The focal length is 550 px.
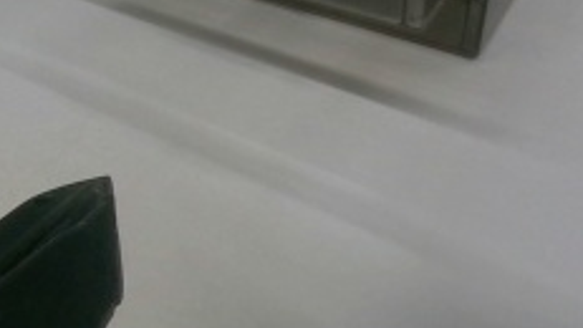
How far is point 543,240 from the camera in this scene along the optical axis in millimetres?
203

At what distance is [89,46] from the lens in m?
0.31

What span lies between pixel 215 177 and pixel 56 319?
170mm

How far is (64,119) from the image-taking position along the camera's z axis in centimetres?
27.5

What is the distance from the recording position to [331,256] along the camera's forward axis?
209mm

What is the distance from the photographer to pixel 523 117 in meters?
0.24

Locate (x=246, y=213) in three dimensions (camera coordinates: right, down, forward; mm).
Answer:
(-18, 20, 226)

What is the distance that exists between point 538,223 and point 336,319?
0.09 metres

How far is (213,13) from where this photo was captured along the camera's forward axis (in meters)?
0.32

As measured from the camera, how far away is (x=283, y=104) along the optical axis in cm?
26.7

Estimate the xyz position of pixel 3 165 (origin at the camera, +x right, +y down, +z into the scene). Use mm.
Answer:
(-130, 1, 258)

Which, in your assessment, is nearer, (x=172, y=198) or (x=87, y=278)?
(x=87, y=278)

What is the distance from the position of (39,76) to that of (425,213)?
0.702 feet

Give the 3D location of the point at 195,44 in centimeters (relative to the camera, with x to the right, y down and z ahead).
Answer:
(-5.2, -6.5, 30.5)

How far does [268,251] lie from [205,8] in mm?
173

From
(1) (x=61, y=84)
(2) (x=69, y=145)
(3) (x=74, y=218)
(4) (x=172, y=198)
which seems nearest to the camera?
(3) (x=74, y=218)

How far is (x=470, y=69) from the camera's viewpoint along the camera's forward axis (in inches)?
10.61

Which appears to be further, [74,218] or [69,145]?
[69,145]

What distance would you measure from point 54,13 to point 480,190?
0.27 m

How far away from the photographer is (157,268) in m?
0.21

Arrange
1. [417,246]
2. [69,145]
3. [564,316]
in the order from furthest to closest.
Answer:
[69,145] > [417,246] > [564,316]

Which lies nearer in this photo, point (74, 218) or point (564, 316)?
point (74, 218)

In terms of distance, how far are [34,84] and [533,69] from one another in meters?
0.26
